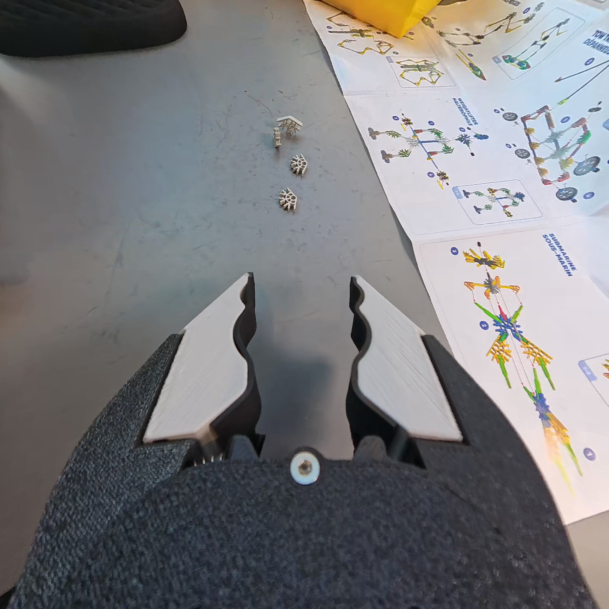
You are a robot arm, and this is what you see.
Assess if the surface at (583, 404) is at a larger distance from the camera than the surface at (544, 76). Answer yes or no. no
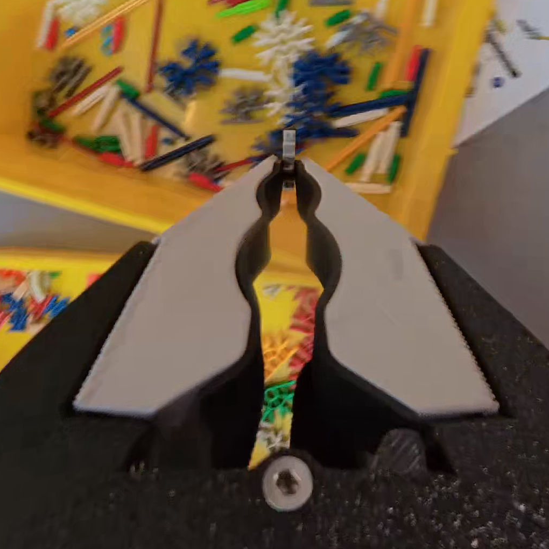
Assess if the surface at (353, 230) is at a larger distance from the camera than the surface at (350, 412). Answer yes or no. yes
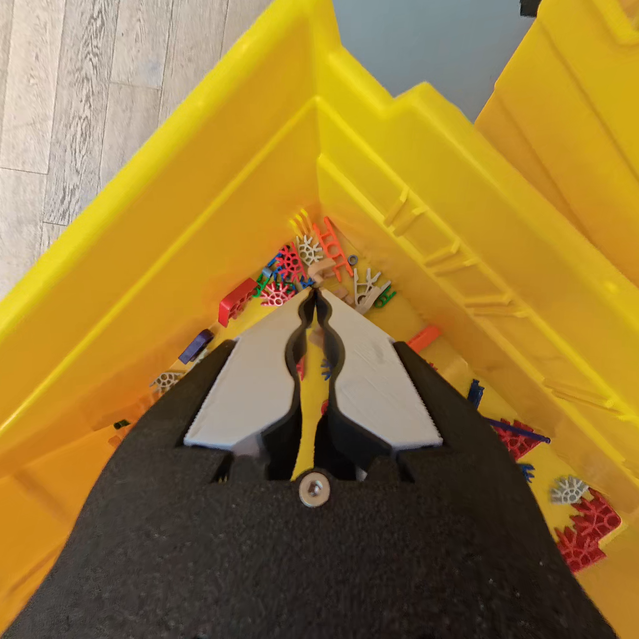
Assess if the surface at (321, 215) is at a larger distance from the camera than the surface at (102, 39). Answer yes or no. no
